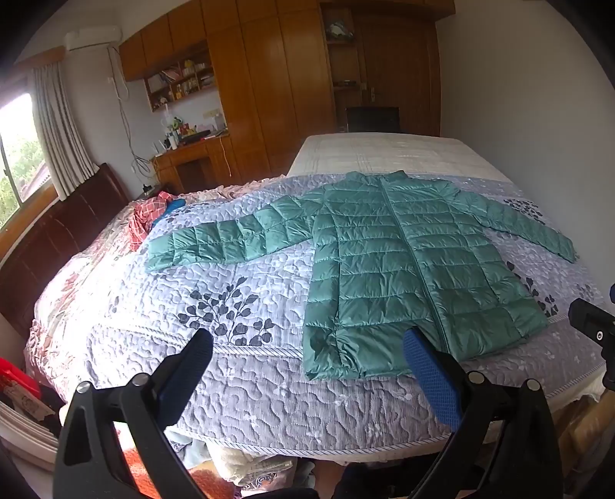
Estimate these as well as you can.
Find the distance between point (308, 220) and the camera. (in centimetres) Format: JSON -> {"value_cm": 55.4}
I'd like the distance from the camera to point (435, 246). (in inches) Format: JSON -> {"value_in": 17.2}
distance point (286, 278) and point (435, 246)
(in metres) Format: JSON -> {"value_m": 0.315}
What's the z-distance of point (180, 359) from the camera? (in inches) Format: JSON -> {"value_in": 3.2}
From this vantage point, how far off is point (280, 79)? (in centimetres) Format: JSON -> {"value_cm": 173.7}
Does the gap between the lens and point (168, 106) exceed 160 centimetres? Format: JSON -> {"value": true}
